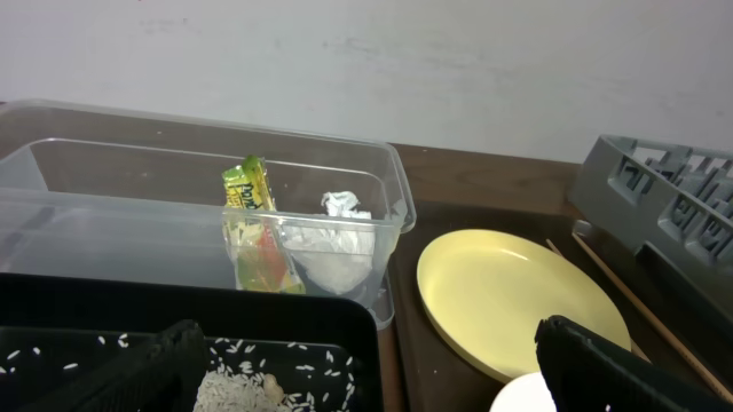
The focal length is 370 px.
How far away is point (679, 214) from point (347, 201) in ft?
1.166

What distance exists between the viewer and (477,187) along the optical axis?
1.774 ft

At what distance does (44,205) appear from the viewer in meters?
0.222

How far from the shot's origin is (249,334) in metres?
0.267

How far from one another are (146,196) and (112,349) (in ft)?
0.545

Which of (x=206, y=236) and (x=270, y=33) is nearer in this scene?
(x=206, y=236)

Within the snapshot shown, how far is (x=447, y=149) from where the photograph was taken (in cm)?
64.1

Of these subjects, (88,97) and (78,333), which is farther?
(88,97)

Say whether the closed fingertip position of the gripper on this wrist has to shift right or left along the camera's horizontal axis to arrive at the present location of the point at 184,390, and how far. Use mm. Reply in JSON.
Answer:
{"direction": "left", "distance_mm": 42}

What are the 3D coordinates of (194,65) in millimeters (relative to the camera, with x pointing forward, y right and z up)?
(525, -249, 200)

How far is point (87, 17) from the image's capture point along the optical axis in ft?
1.571

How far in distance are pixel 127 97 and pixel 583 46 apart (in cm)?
69.1

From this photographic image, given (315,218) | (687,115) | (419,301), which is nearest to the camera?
(315,218)

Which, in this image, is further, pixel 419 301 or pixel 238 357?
pixel 419 301

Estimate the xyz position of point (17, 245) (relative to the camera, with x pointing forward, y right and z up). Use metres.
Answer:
(0.246, -0.235, -0.026)

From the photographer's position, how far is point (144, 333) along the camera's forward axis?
259 millimetres

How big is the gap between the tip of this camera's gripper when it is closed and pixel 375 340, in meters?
0.163

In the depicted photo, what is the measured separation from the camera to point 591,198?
1.704 feet

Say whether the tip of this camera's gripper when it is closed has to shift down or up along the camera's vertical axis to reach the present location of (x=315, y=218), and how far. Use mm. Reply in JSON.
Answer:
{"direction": "up", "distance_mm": 26}

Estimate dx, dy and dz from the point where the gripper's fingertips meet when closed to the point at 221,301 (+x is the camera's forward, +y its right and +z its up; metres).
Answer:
(0.158, -0.100, -0.031)

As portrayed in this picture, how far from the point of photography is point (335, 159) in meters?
0.358

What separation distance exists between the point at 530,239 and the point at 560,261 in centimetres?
5.6

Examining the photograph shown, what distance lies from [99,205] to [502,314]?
31.8 centimetres

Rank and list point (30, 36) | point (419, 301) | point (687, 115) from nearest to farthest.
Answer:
point (419, 301), point (30, 36), point (687, 115)

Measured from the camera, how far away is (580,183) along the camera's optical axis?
1.799 ft

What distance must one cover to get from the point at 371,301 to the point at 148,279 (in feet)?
0.563

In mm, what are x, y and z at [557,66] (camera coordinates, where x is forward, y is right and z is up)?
(584, 297, 221)
